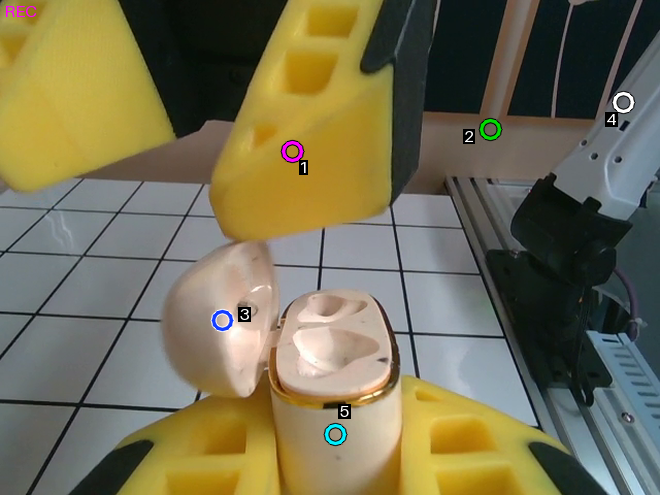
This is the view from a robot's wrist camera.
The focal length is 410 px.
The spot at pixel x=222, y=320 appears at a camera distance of 62 millimetres.
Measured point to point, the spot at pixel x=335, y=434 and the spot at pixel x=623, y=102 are 382 millimetres apart.
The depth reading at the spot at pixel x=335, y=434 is 59 millimetres.
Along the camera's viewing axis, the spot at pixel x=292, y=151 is 71 millimetres out.
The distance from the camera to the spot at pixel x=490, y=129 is 657 millimetres.
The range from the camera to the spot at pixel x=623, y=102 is 323 millimetres.
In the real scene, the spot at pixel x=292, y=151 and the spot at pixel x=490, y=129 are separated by 669 millimetres, point to point.
